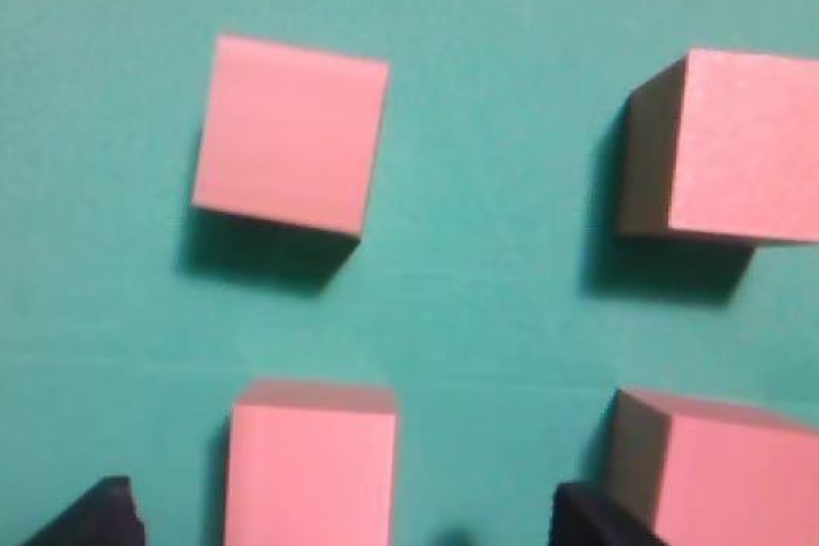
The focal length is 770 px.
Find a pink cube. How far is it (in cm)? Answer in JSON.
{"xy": [311, 443], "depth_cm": 13.6}
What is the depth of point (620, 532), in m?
0.097
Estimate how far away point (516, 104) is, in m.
0.161
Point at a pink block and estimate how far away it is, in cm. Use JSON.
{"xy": [294, 113], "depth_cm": 13.3}
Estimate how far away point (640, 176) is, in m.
0.149
